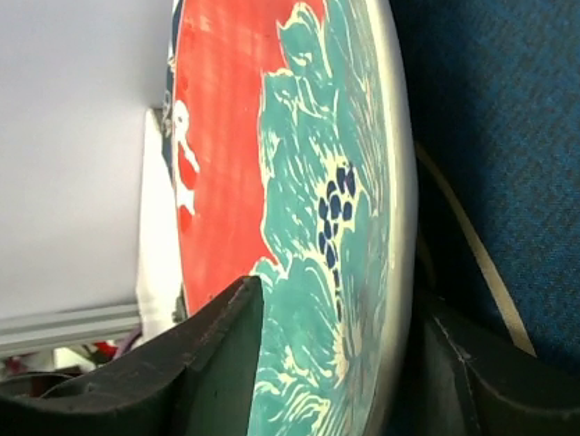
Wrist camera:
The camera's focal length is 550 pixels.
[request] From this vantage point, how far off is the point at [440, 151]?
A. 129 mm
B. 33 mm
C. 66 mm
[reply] A
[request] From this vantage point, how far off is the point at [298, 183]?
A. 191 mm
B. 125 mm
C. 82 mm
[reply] A
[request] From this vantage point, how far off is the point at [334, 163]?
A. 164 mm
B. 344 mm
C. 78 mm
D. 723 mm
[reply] A
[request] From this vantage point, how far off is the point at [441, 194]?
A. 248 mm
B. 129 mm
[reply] B
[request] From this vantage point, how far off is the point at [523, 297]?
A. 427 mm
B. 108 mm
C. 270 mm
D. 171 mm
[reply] B
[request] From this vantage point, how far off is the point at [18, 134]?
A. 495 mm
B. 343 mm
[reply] A
